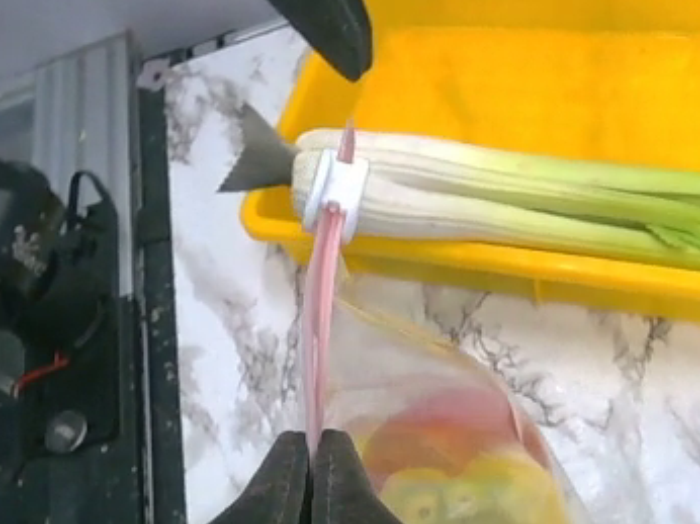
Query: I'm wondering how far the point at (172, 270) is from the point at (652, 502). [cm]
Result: Approx. 36.2 centimetres.
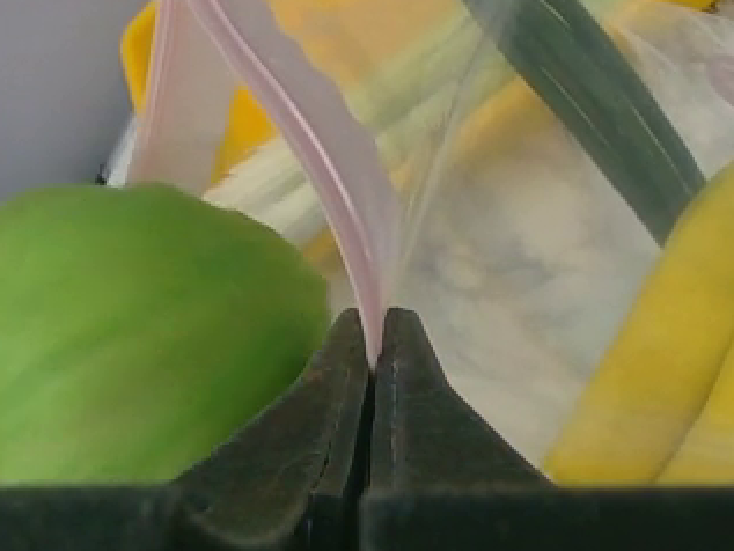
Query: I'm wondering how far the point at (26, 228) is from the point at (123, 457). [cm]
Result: Approx. 4.3 centimetres.
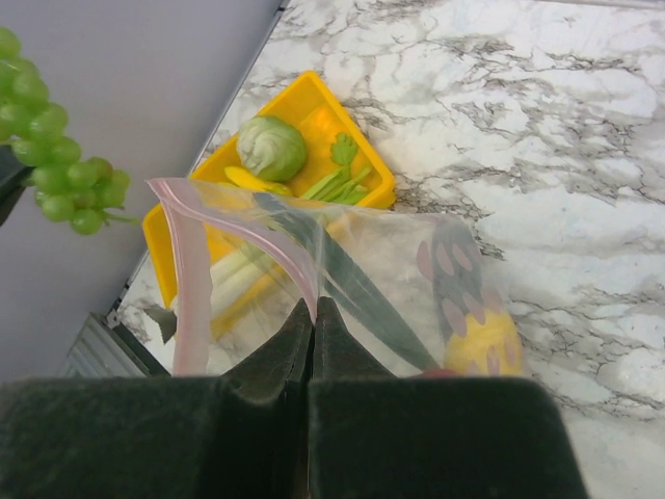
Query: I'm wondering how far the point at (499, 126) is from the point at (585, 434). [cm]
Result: Approx. 35.0 centimetres.
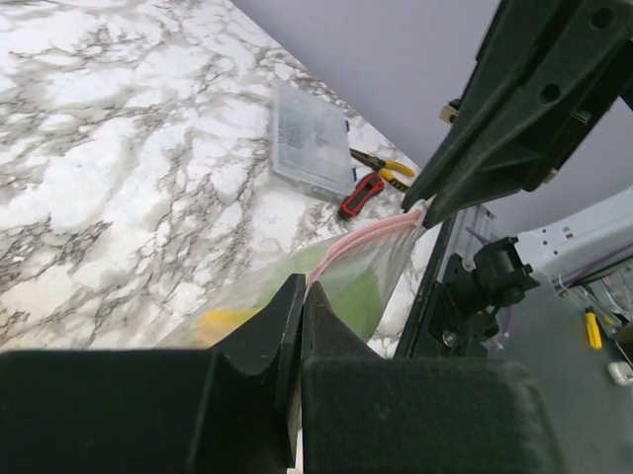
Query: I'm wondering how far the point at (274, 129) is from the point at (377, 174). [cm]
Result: Approx. 22.0 centimetres.
